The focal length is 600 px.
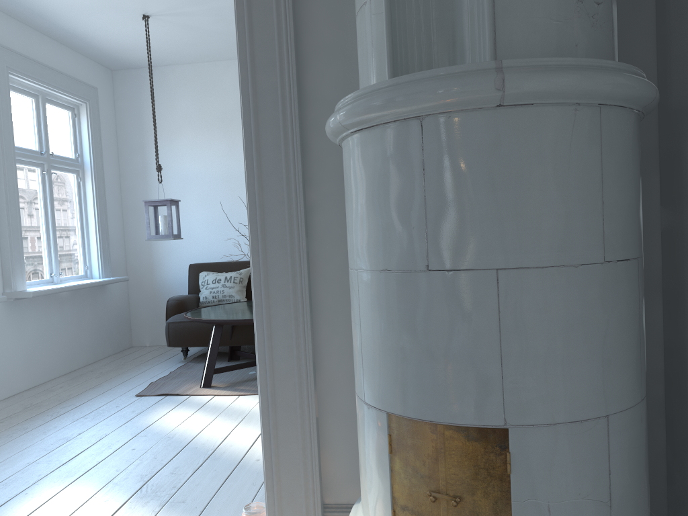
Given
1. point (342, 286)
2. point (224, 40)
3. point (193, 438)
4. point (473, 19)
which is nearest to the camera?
point (473, 19)

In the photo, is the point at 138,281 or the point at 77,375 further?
the point at 138,281

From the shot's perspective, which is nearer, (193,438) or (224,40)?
(193,438)

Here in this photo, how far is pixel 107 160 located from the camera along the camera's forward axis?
5826 millimetres

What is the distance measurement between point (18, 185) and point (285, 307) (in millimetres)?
3730

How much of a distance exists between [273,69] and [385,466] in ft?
3.83

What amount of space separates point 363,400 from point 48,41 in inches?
191

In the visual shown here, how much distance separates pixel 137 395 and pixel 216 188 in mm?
2507

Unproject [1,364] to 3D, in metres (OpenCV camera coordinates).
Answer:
(-2.43, 0.68, 4.22)

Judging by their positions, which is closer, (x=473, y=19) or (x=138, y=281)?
(x=473, y=19)

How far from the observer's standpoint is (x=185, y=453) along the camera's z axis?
2943 millimetres

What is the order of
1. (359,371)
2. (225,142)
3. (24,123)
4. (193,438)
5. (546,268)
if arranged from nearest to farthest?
(546,268) < (359,371) < (193,438) < (24,123) < (225,142)

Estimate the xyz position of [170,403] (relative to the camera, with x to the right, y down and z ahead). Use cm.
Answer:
(-113, 88, 388)

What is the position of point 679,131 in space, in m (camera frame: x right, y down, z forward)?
(0.89, -0.36, 1.58)

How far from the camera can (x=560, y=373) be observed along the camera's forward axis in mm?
1177

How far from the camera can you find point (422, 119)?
3.94 ft

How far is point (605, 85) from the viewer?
3.72 ft

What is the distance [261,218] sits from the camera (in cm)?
181

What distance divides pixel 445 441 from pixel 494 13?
0.88m

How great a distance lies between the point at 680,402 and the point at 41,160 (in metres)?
4.81

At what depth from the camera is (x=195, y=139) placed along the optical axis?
5.95m

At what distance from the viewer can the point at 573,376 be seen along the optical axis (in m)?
1.18

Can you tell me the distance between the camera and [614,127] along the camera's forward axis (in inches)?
47.4
